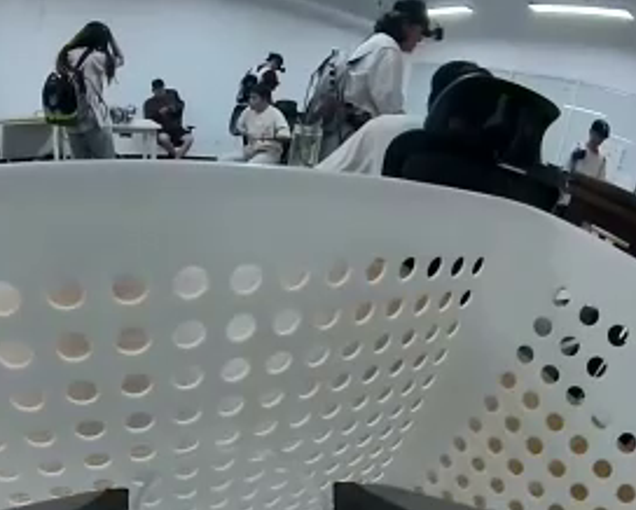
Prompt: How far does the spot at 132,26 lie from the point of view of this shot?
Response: 446 centimeters.

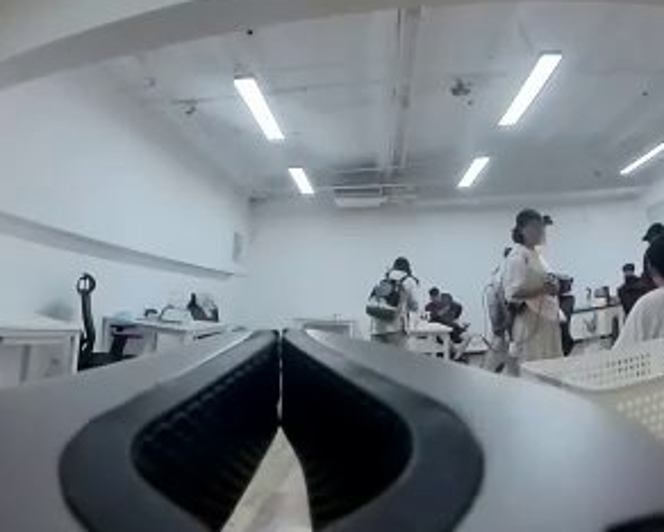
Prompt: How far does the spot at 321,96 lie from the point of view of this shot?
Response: 387 centimeters.

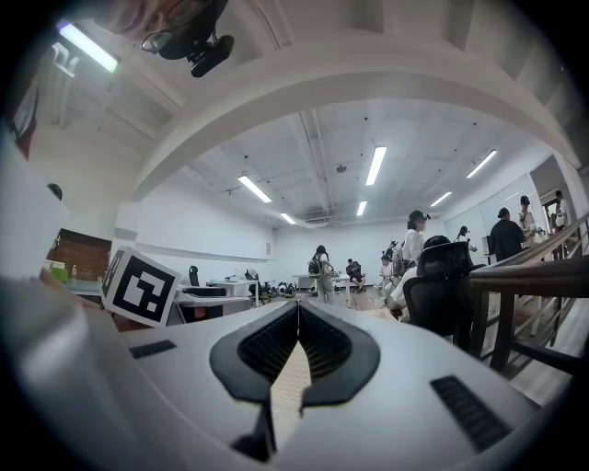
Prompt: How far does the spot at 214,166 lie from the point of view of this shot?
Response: 276 centimeters.

